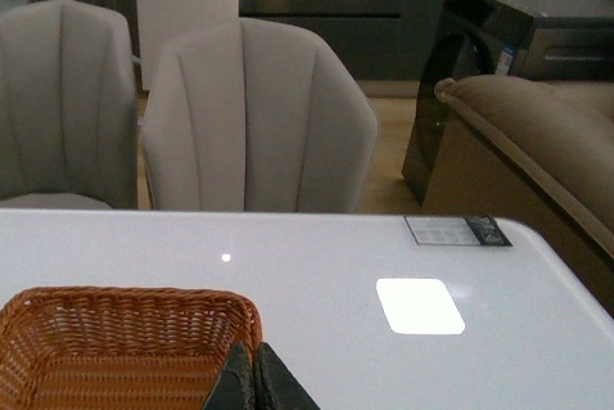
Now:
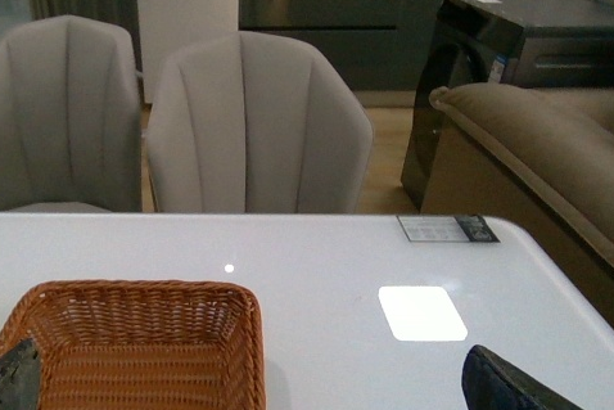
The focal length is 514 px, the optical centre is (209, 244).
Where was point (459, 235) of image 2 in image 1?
[469, 238]
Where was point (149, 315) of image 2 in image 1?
[142, 325]
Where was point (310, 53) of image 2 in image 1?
[314, 42]
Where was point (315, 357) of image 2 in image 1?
[318, 371]
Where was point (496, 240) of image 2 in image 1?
[508, 244]
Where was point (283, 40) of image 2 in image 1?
[286, 28]
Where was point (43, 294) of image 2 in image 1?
[28, 302]
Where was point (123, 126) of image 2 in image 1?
[119, 116]
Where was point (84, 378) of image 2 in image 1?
[71, 393]
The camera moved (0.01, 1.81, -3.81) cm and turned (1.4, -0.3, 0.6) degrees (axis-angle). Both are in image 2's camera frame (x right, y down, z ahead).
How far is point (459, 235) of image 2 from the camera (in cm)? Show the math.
Match in image 1: (469, 238)
Lens distortion: small
With the camera's turn undone = (469, 238) rotated by (-1.4, 0.3, -0.6) degrees = (472, 248)
Disparity in x = 472 - 459 = 13 px
Pixels from centre = 472 - 209 = 263 px
Depth = (focal length * move right - pixels from centre * move ahead) / disparity = (514 * 0.01 - 263 * (-3.81)) / 13 = (5.14 - (-1002.03)) / 13 = 1007.17 / 13 = 77.5 cm
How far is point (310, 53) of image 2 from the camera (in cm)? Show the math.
Match in image 1: (314, 42)
Lens distortion: small
With the camera's turn undone = (314, 42) rotated by (-1.4, 0.3, -0.6) degrees = (314, 55)
Disparity in x = 314 - 310 = 4 px, too small to triangulate
Depth ~ 107.4 cm
